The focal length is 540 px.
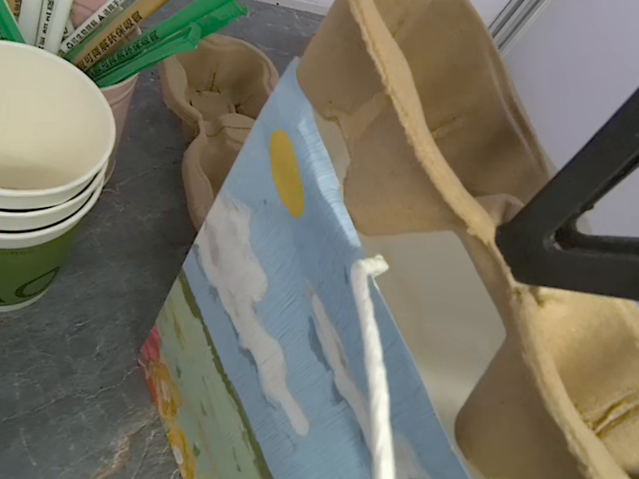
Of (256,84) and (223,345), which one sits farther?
(256,84)

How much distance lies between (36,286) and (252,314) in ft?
0.63

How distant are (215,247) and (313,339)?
70 millimetres

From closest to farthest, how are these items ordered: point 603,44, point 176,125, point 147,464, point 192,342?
1. point 192,342
2. point 147,464
3. point 176,125
4. point 603,44

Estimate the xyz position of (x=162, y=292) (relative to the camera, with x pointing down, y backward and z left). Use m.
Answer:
(0.035, -0.420, 0.112)

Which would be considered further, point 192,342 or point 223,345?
point 192,342

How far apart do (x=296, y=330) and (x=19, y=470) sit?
226mm

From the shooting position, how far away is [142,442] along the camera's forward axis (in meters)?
0.37

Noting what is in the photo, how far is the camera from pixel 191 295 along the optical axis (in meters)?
0.28

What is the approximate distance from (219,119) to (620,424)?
0.36 m

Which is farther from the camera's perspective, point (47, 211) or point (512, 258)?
point (47, 211)

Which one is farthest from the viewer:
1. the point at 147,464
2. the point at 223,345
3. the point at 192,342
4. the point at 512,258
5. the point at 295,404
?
the point at 147,464

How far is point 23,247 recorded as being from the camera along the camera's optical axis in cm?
29.6

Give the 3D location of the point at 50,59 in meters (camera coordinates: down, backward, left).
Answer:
(-0.089, -0.298, 0.137)

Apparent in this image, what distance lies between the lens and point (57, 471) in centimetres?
34.3

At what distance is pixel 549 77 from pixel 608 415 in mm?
733

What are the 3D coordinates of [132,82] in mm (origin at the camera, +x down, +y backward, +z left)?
(-95, -361, 117)

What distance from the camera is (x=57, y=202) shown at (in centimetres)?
27.6

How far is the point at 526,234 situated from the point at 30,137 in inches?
11.33

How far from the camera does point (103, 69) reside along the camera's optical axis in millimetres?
374

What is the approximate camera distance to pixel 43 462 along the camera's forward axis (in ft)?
1.12

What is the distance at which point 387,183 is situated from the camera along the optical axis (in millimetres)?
149

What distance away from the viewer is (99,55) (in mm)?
375
